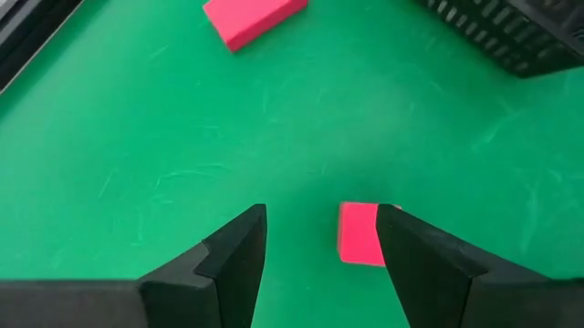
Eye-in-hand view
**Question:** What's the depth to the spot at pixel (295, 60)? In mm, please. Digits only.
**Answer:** 198

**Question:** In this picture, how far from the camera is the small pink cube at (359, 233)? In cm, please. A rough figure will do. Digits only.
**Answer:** 17

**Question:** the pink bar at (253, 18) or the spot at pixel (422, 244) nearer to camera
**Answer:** spot at pixel (422, 244)

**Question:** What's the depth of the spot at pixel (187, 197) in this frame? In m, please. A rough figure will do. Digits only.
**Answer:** 0.20

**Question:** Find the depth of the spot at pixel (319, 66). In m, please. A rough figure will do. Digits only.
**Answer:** 0.20

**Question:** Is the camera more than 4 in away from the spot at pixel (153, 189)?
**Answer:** Yes

